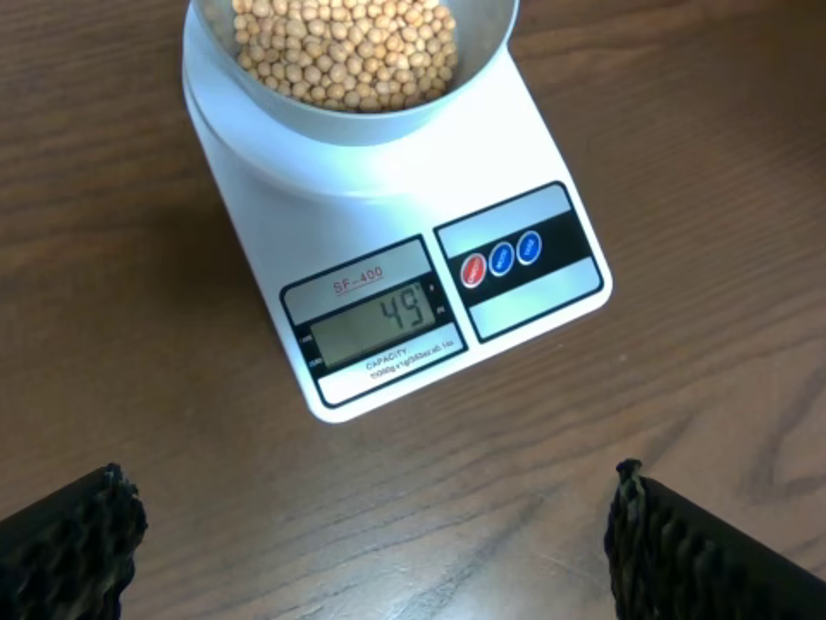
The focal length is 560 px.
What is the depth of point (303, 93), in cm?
22.1
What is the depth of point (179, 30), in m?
0.275
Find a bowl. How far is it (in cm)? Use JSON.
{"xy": [487, 37], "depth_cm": 21.4}
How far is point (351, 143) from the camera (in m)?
0.221
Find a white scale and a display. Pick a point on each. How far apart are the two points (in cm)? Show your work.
White scale: pixel (419, 240), depth ≈ 24.7 cm
Display: pixel (393, 316), depth ≈ 24.2 cm
Difference across the image ≈ 3.5 cm
Depth difference = 24.7 - 24.2 = 0.5 cm
Total distance = √(difference across the image² + depth difference²) = √(3.5² + 0.5²) = 3.5 cm
